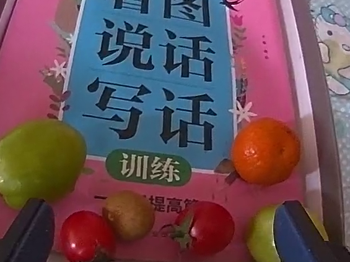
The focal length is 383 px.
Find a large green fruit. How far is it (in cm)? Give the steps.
Position in the image: (35, 163)
Edges: (9, 130), (66, 195)
Size in pixels = sqrt((66 - 9)**2 + (195 - 130)**2) = 86 px
True size ~ 4.2 cm
Depth = focal length * true size / size in pixels = 383 * 4.2 / 86 = 18.7 cm
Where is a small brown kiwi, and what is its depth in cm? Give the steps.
Position in the image: (128, 213)
Edges: (116, 191), (144, 237)
Size in pixels = sqrt((144 - 116)**2 + (237 - 191)**2) = 54 px
True size ~ 2.8 cm
Depth = focal length * true size / size in pixels = 383 * 2.8 / 54 = 19.9 cm
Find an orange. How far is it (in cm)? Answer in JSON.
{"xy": [266, 150], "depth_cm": 21.3}
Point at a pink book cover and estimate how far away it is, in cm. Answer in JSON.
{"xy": [27, 78], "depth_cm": 22.7}
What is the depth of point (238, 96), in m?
0.263
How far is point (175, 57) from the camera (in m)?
0.263
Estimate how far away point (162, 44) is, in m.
0.265
